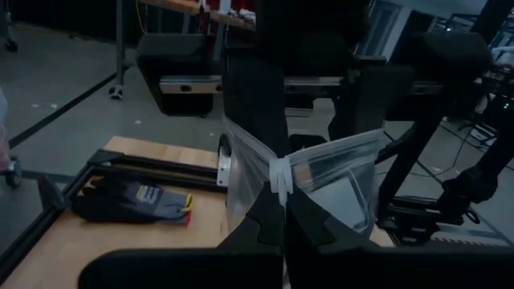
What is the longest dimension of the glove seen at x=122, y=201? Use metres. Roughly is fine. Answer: 0.22
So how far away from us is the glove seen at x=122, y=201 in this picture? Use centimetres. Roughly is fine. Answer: 52
